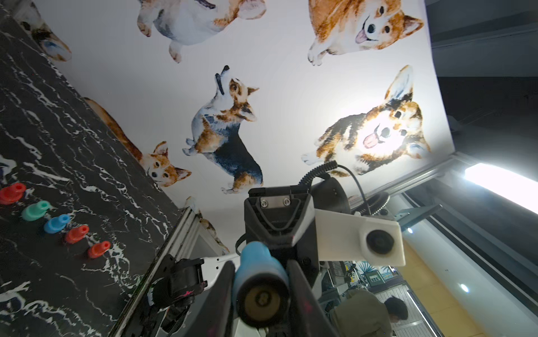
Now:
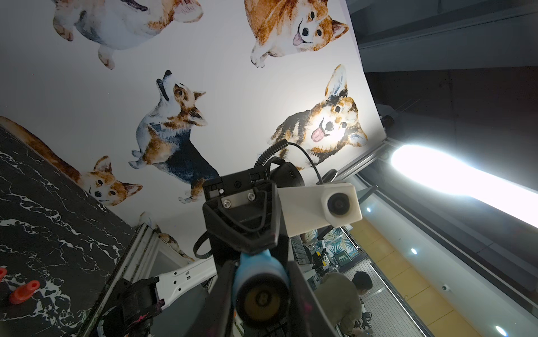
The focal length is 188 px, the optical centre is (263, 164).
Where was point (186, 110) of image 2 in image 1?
[238, 105]
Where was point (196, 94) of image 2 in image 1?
[249, 90]
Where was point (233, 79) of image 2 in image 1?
[288, 77]
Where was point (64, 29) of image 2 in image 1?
[145, 26]
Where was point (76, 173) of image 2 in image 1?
[139, 154]
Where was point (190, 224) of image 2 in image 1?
[229, 215]
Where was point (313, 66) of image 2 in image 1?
[375, 66]
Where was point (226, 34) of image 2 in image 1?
[286, 31]
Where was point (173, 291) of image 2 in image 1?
[215, 276]
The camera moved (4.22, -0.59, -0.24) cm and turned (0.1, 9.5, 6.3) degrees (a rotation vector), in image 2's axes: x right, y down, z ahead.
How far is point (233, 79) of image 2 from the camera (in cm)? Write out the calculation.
Same point in image 1: (288, 77)
Lens distortion: small, but non-square pixels can throw off triangulation
Depth by eye ≈ 56.9 cm
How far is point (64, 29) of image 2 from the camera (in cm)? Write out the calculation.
Same point in image 1: (145, 26)
Lens distortion: small, but non-square pixels can throw off triangulation
Depth by eye ≈ 46.7 cm
